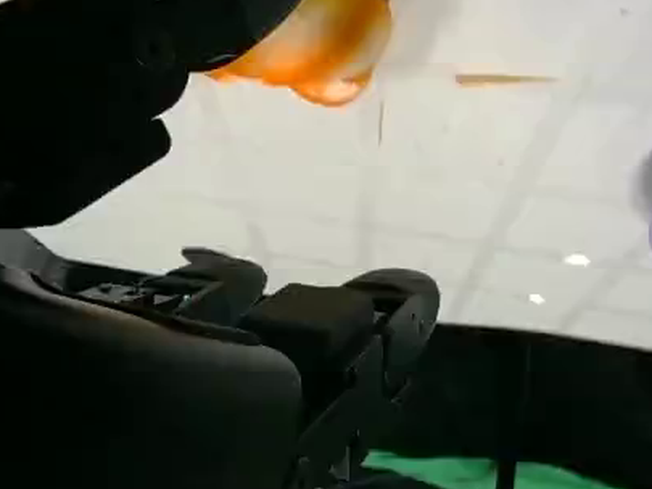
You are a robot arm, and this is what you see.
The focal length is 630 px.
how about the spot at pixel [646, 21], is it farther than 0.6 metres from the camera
No
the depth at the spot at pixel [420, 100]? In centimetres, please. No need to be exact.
30
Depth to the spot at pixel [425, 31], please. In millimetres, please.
254
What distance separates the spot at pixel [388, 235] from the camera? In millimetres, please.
454
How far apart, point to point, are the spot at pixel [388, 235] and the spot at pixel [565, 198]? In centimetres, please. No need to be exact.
13
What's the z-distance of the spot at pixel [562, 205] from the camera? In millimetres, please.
364
